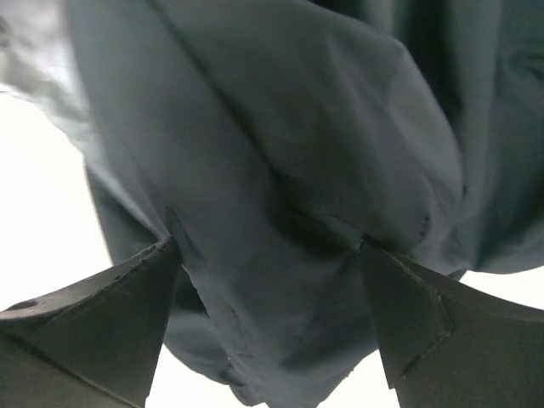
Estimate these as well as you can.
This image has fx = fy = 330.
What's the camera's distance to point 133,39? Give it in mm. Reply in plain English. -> Maybe 129 millimeters.
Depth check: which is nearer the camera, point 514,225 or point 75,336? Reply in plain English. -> It looks like point 75,336 is nearer.
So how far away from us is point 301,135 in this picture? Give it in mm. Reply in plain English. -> 131 millimeters or so.
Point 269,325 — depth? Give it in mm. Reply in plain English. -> That's 153 millimeters.
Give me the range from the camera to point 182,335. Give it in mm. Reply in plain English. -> Around 216 millimeters.
